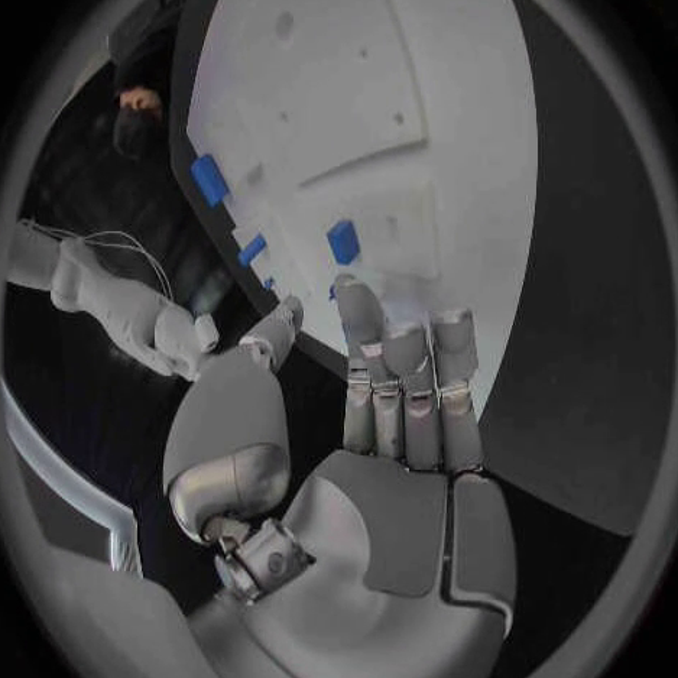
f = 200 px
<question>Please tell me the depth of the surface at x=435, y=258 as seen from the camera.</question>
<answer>I'd say 0.110m.</answer>
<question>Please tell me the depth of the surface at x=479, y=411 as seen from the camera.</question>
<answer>I'd say 0.174m.</answer>
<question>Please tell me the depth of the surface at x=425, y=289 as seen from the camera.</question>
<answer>I'd say 0.137m.</answer>
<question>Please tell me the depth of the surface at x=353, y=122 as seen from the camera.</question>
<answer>I'd say 0.082m.</answer>
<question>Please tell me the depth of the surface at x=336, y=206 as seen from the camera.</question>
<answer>I'd say 0.132m.</answer>
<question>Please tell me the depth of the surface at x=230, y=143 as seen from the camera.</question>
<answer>I'd say 0.160m.</answer>
